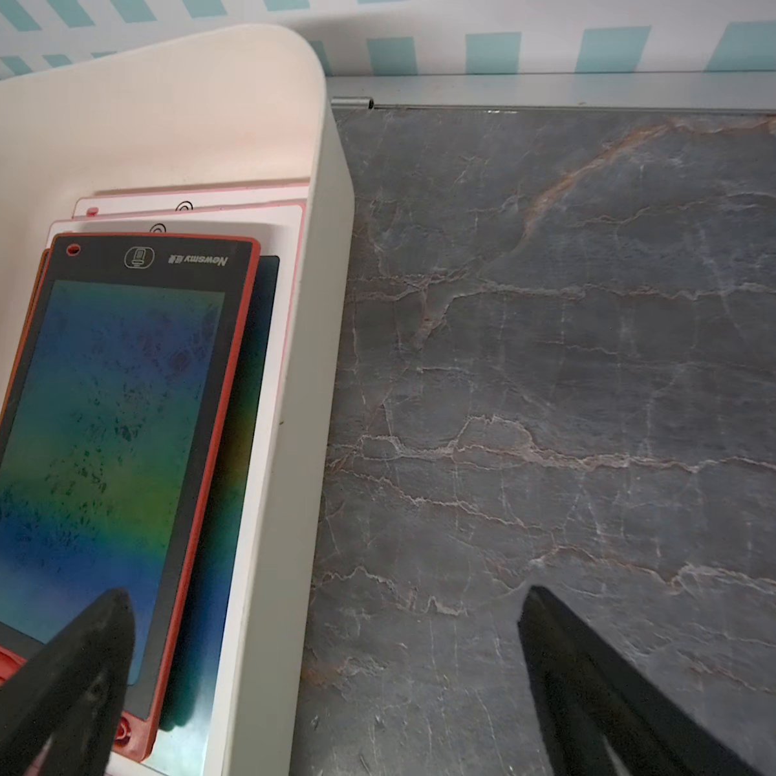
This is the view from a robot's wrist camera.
(1) How far ahead of the fingertips is the box at (x=207, y=108), measured along the gripper's pointing direction, in cm?
Solution: 20.0 centimeters
(2) So is the box at (x=207, y=108) left of the fingers, or right of them?
Solution: Left
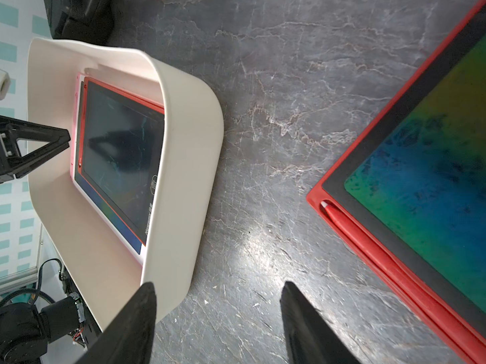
(3) How far ahead of the fingertips is the tablet at (x=437, y=182), measured along the gripper's pointing direction, in cm?
Solution: 4.5 centimeters
(4) So is the tablet at (x=437, y=182) left of the fingers, or right of them?
Solution: Right
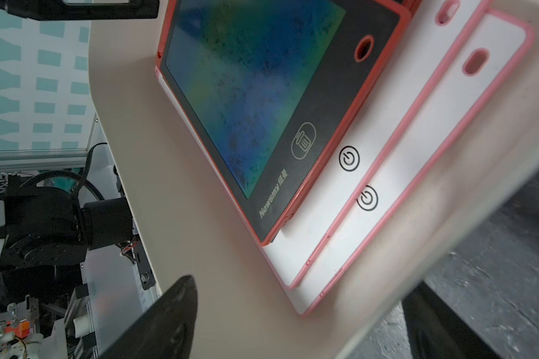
(5) How far ahead of the fingertips is the tablet at (x=279, y=41), measured along the gripper's pointing direction, in cm?
Solution: 10.6 centimeters
(6) So is the tablet at (x=279, y=41) left of the fingers, or right of them?
Solution: Left
